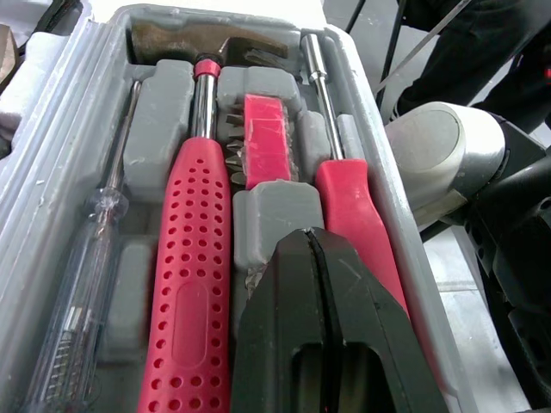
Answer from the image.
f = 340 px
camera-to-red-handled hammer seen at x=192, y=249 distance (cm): 9.5
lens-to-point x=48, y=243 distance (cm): 9.1
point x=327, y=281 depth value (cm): 6.8
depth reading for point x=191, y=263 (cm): 9.2
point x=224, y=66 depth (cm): 15.3
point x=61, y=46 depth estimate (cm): 13.0
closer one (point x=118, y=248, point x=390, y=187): point x=118, y=248
